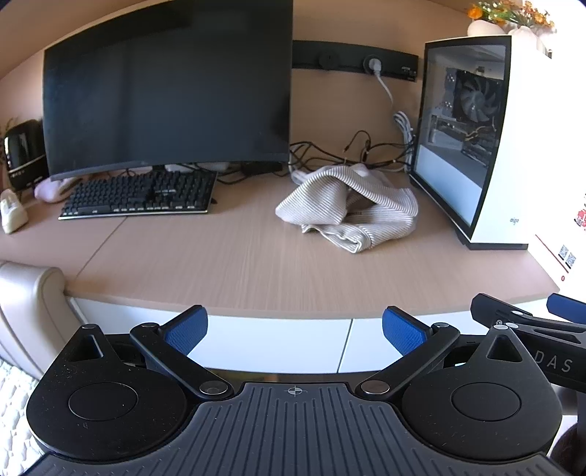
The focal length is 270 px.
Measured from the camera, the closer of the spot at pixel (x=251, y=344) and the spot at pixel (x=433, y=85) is the spot at pixel (x=251, y=344).
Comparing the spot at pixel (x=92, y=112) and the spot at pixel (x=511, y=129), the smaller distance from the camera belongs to the spot at pixel (x=511, y=129).
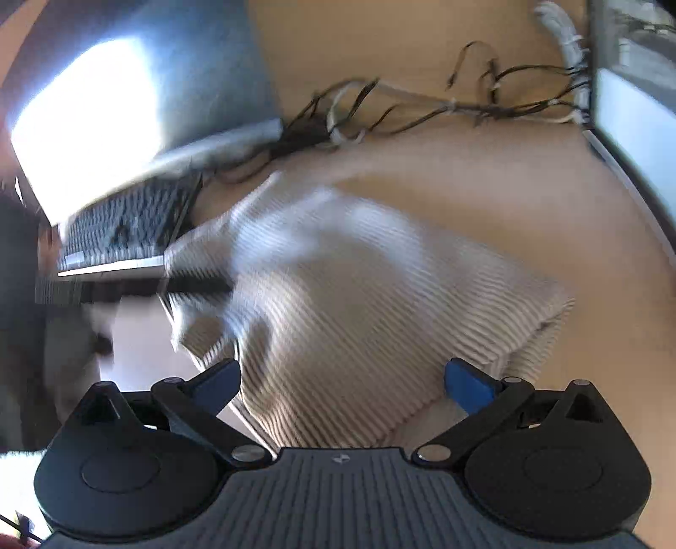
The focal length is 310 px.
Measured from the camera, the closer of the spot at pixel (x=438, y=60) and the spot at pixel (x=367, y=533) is the spot at pixel (x=367, y=533).
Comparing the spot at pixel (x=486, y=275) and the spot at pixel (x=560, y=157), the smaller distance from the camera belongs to the spot at pixel (x=486, y=275).
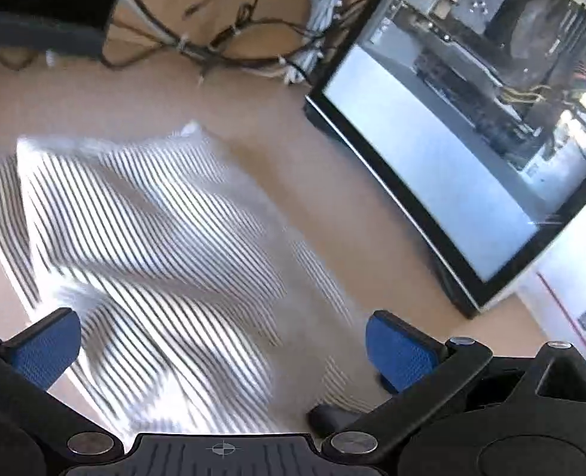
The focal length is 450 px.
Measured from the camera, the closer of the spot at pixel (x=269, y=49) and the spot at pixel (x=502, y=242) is the spot at pixel (x=502, y=242).
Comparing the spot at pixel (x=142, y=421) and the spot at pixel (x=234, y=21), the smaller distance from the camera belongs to the spot at pixel (x=142, y=421).
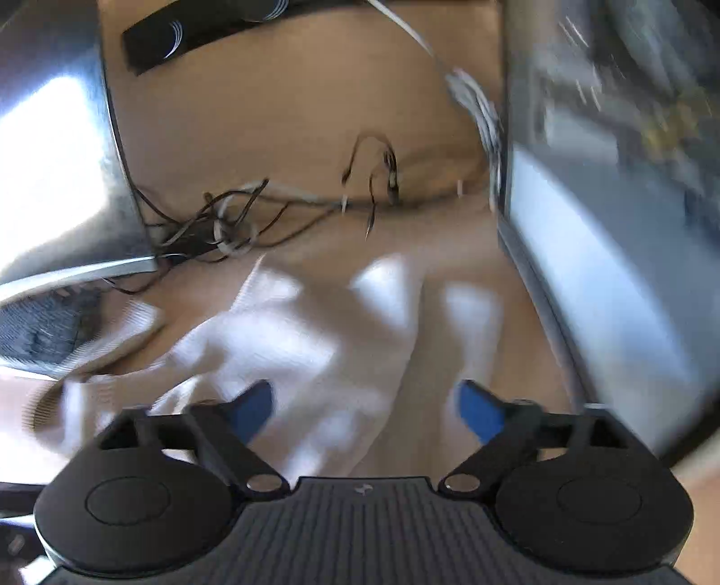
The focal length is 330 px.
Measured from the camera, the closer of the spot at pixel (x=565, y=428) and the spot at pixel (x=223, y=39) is the spot at pixel (x=565, y=428).
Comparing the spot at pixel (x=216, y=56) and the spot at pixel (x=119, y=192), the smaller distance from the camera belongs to the spot at pixel (x=119, y=192).
